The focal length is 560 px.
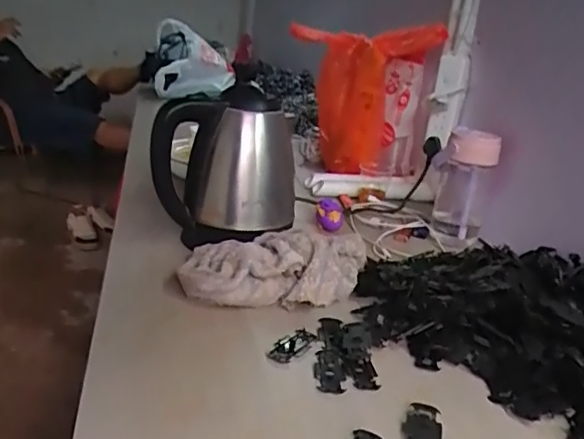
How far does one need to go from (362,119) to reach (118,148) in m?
1.173

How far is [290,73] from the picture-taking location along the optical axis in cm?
195.7

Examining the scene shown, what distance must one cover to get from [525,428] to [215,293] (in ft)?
1.101

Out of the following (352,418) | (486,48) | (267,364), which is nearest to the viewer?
(352,418)

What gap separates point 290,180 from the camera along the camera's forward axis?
31.79 inches

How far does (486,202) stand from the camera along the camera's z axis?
0.925 metres

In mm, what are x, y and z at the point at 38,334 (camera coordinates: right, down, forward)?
(-720, 325, 1599)

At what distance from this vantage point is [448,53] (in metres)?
1.066

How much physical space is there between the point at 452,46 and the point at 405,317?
64.7 centimetres

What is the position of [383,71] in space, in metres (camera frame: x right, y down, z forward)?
(0.187, -0.301, 1.143)

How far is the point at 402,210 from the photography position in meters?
1.011

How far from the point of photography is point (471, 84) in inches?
41.12

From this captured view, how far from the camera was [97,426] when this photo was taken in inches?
16.55

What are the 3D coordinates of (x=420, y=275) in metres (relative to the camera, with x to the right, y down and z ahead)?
(0.156, 0.068, 0.680)

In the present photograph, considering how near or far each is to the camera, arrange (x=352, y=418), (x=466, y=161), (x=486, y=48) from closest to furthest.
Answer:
(x=352, y=418), (x=466, y=161), (x=486, y=48)

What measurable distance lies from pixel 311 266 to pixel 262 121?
0.710ft

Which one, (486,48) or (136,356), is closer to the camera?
(136,356)

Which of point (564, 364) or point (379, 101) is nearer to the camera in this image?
point (564, 364)

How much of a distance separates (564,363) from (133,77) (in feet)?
6.230

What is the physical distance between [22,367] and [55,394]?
16.0 centimetres

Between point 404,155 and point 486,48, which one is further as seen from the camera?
point 404,155

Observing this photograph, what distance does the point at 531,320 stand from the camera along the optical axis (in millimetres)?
602

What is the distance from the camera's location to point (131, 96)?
2039 millimetres
